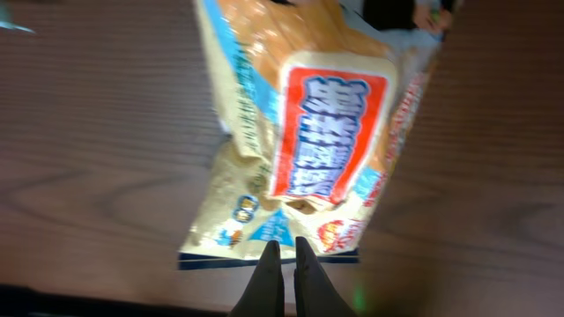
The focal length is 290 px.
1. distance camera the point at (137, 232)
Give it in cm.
26.6 cm.
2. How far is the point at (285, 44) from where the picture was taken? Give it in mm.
117 mm.
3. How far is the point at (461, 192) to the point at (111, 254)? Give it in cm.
32.3 cm.
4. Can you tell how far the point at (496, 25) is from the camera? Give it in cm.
14.7 cm.
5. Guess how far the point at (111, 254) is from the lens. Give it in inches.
11.4 in.
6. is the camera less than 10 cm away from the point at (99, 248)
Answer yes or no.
No.
